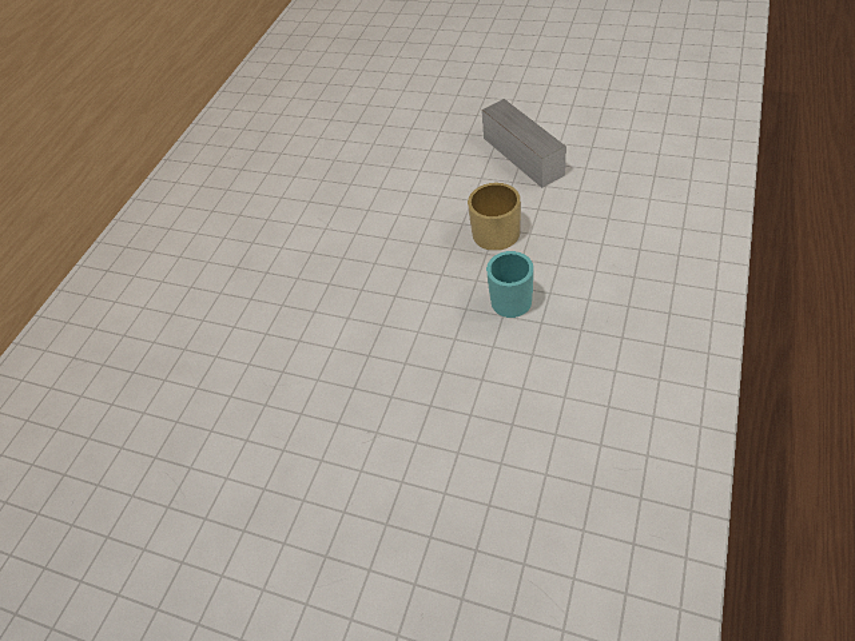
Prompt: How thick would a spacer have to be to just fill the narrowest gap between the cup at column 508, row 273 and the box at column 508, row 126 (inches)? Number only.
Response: 6.1

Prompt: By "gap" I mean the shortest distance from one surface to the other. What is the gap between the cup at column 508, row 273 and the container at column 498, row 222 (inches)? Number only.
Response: 2.0

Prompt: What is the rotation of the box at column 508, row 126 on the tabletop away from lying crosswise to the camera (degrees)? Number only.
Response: 58

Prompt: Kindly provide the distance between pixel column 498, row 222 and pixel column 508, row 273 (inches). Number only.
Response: 2.4

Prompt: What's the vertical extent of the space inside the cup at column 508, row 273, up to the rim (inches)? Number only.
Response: 2.0

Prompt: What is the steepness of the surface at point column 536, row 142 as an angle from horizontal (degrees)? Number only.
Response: 1

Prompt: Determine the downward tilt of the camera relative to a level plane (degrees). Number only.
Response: 52

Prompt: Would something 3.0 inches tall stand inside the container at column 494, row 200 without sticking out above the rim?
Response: No

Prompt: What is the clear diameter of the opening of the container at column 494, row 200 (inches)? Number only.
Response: 2.0

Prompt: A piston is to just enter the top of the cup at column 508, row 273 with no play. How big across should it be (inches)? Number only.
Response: 1.5

